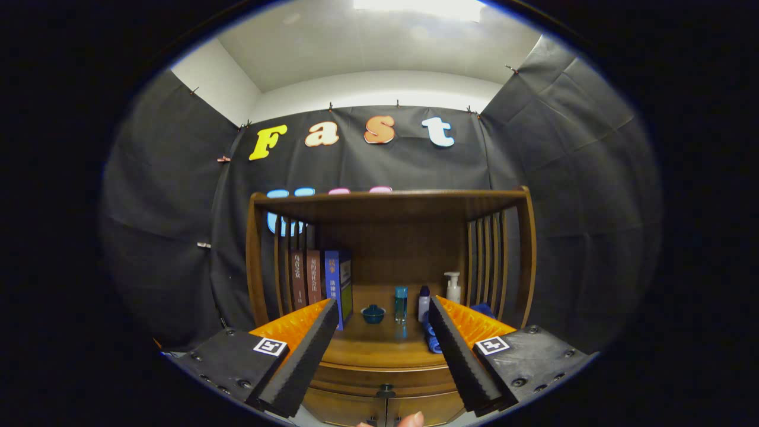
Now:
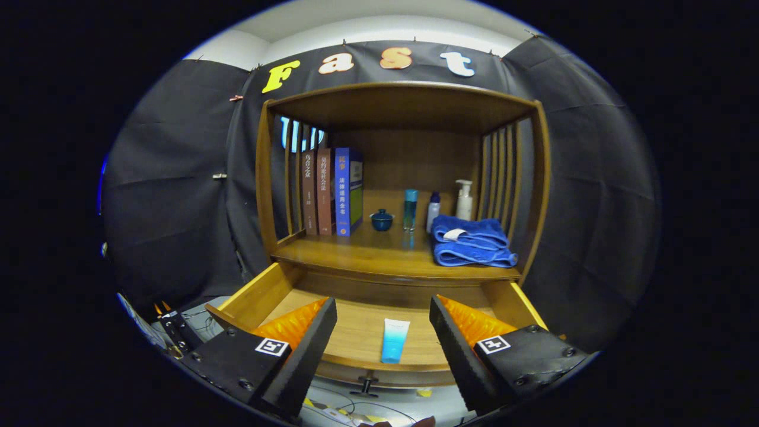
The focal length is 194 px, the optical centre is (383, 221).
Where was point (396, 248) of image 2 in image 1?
[390, 341]
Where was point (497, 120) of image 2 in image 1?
[483, 209]
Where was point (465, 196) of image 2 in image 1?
[454, 287]
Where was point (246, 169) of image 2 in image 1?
[232, 246]
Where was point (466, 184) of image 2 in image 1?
[454, 275]
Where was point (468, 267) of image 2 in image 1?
hidden
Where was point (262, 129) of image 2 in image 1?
[250, 229]
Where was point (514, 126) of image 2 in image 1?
[500, 214]
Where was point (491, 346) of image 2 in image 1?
on the gripper
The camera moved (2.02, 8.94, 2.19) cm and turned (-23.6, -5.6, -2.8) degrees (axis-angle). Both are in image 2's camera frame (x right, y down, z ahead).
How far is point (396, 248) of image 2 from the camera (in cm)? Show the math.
In image 1: (390, 341)
Lens distortion: too large to triangulate
Estimated depth ≈ 45.9 cm
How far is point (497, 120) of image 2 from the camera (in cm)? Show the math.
In image 1: (483, 209)
Lens distortion: too large to triangulate
Estimated depth ≈ 33.6 cm
